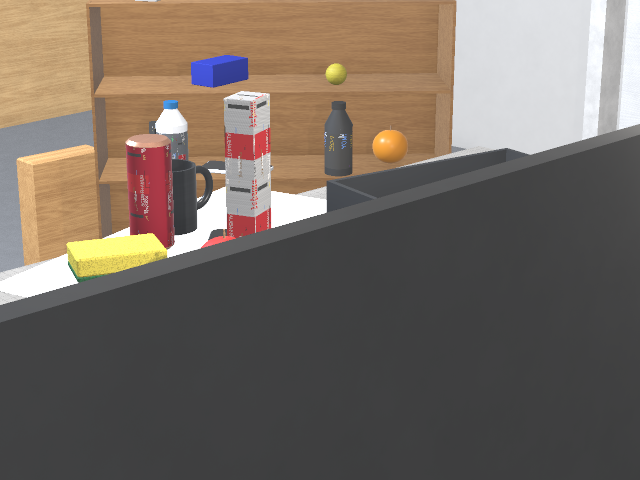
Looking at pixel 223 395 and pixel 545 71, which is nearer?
pixel 223 395

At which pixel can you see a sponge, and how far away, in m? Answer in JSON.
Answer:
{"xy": [112, 255], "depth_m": 1.411}

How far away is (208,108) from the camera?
273.0cm

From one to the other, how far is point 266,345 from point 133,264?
72.0 centimetres

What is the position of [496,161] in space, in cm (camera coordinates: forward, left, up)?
(179.6, -25.0, 11.1)

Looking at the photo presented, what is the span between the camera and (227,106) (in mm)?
1400

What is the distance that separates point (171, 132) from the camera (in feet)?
8.480

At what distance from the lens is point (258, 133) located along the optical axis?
1.408 m

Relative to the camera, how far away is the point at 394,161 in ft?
8.825

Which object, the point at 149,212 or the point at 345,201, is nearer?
the point at 149,212

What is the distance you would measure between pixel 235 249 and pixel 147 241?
775 millimetres

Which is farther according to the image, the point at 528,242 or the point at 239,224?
the point at 239,224

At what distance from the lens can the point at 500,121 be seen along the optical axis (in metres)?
4.914

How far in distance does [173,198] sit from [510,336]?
0.739 metres

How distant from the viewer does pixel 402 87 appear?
2585 mm

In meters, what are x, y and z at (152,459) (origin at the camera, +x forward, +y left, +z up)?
(0.683, 0.090, -0.118)

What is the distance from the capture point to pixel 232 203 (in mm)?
1433

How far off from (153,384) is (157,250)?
76.6cm
